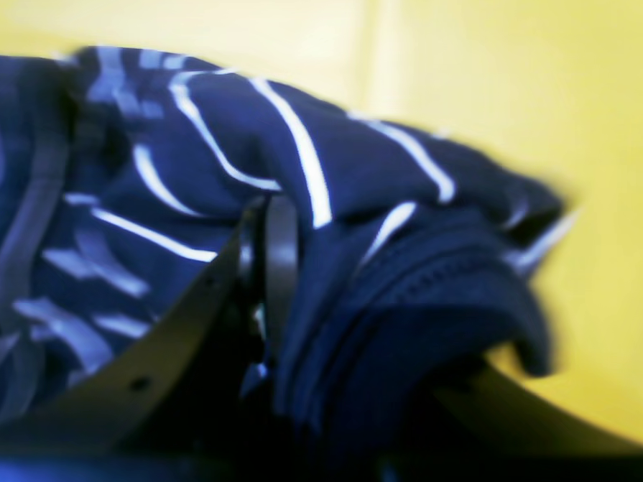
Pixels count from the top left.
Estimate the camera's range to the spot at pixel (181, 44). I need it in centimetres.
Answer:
25.3 cm.
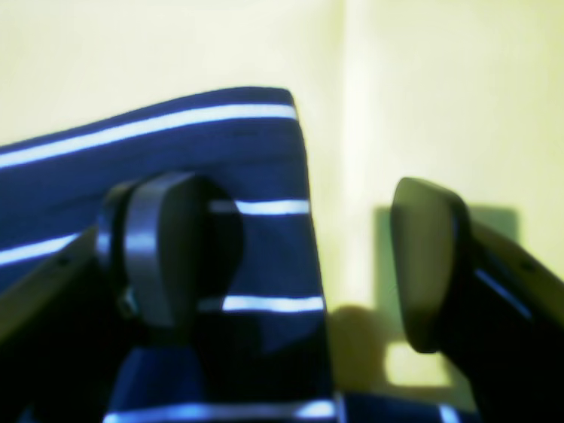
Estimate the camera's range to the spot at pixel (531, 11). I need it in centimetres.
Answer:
12.8 cm.
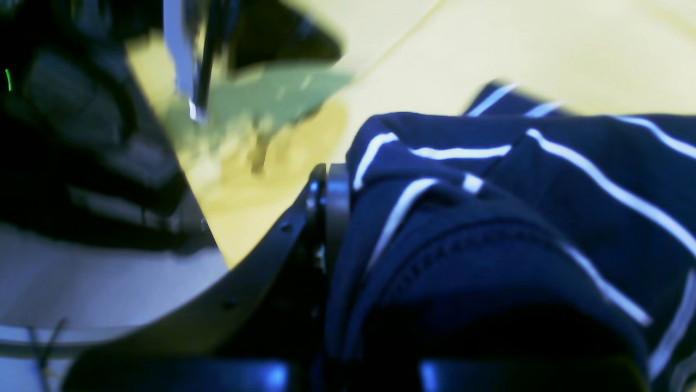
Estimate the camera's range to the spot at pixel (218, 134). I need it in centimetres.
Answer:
29.7 cm.
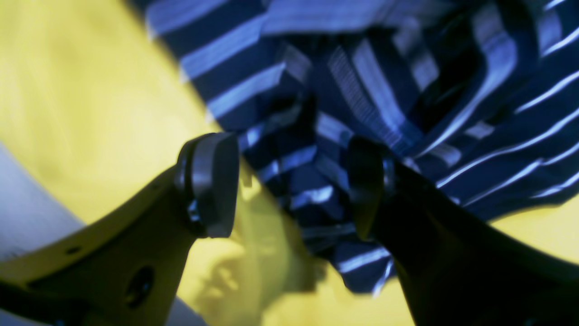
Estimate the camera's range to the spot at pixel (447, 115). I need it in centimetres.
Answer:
14.5 cm.
